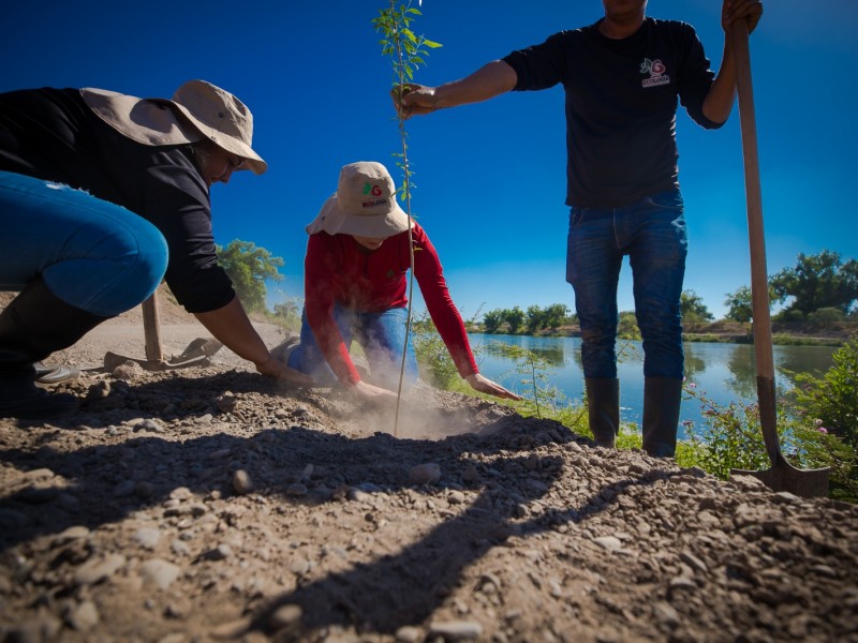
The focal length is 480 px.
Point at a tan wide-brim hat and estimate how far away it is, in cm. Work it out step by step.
Location: (181, 119)
Opposite edges: (85, 100), (252, 132)
Size in pixels = sqrt((252 - 85)^2 + (132 - 100)^2) = 170 px
Actual size: about 46.0 cm
Distance from the camera = focal length * actual size / size in pixels = 480 * 46.0 / 170 = 129.9 cm
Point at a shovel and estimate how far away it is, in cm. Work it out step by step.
Location: (759, 297)
Opposite edges: (734, 24), (785, 490)
Size in pixels = sqrt((785 - 734)^2 + (490 - 24)^2) = 469 px
Actual size: about 122.3 cm
Distance from the camera = focal length * actual size / size in pixels = 480 * 122.3 / 469 = 125.2 cm
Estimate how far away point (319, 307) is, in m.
1.821
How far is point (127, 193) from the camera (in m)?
1.228
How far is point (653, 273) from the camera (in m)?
1.384
